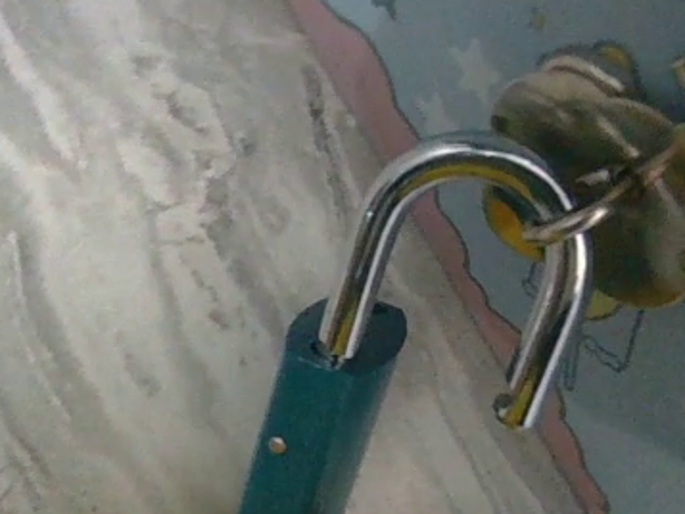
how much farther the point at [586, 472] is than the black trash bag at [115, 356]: not in the image
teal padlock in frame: yep
